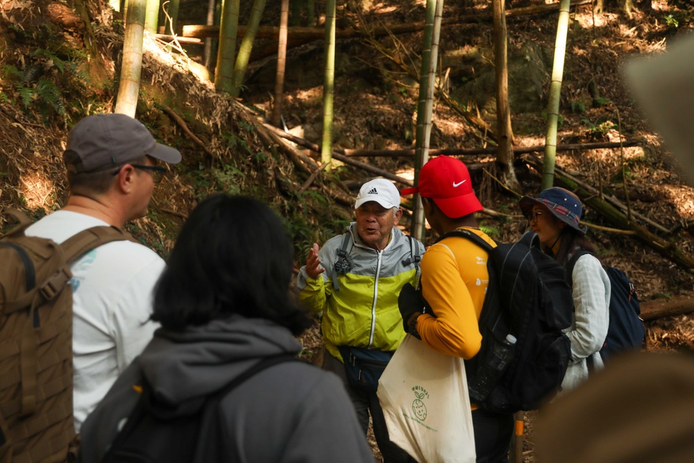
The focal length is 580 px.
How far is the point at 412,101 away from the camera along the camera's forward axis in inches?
524

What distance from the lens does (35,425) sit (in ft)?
5.69

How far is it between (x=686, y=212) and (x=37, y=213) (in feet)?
31.7

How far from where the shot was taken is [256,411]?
48.4 inches

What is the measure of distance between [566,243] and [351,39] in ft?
38.9

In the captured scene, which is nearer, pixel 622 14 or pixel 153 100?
pixel 153 100

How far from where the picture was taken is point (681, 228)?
9.24 m

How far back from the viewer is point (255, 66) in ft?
47.1

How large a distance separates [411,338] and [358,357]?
0.81m

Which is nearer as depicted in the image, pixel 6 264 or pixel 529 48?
pixel 6 264

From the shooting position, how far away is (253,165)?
8219mm

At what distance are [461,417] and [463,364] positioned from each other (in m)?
0.24

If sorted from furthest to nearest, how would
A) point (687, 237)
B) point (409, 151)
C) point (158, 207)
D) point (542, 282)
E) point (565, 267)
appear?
point (409, 151)
point (687, 237)
point (158, 207)
point (565, 267)
point (542, 282)

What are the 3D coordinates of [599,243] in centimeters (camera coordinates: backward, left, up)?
(-948, -415, -20)

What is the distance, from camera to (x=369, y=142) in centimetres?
1233

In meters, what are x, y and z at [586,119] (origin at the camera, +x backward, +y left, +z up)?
(-12.21, -5.05, 2.37)

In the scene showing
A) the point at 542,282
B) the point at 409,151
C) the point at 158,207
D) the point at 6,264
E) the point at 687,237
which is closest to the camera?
the point at 6,264

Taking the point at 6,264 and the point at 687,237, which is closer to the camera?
the point at 6,264

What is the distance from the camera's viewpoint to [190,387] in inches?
48.1

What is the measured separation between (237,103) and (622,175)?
22.7ft

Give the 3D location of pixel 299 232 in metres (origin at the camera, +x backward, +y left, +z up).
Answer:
(-7.80, 0.64, -0.01)

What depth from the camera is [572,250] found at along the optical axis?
350 centimetres

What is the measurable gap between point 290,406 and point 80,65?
6310 millimetres
